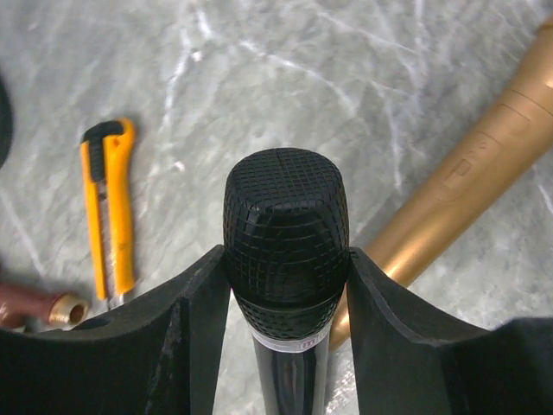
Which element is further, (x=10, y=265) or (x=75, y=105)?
(x=10, y=265)

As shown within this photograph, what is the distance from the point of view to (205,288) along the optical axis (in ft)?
0.345

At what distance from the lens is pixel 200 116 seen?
0.250m

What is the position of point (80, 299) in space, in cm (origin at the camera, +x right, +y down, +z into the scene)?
(-14.8, 7.0, 29.4)

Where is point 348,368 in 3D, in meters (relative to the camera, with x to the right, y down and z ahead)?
(0.047, 0.106, 0.243)

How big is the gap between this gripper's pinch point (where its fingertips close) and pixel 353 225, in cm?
9.0

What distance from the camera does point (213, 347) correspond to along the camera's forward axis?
115 mm

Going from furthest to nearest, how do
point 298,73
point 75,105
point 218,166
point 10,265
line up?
point 10,265
point 75,105
point 218,166
point 298,73

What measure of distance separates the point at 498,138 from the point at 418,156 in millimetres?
48

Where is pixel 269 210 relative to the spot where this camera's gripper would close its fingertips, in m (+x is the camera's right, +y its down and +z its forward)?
(-0.007, -0.017, -0.040)

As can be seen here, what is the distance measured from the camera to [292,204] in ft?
0.358

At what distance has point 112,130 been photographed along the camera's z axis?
25.4 centimetres

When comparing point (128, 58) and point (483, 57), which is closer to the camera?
point (483, 57)

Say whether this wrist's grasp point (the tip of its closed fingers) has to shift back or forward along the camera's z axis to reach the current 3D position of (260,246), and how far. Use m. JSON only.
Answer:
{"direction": "back", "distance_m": 0.035}

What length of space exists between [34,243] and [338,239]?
288 millimetres

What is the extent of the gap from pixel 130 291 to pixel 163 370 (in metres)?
0.231

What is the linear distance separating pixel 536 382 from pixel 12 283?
1.199 feet

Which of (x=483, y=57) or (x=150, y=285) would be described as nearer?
(x=483, y=57)

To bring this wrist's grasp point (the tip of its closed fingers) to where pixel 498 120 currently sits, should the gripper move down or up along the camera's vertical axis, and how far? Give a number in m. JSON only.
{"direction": "up", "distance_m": 0.059}

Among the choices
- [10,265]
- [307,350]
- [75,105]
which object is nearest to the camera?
[307,350]

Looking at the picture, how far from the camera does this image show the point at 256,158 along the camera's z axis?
124 mm

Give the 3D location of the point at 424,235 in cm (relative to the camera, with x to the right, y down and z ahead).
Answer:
(7.7, 1.5, 18.9)

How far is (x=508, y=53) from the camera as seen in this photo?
189 mm

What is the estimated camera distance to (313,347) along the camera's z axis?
6.03 inches

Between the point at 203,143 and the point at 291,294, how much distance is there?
0.159 meters

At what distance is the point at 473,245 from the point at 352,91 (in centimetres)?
11.4

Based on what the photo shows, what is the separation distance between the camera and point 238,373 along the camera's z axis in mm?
269
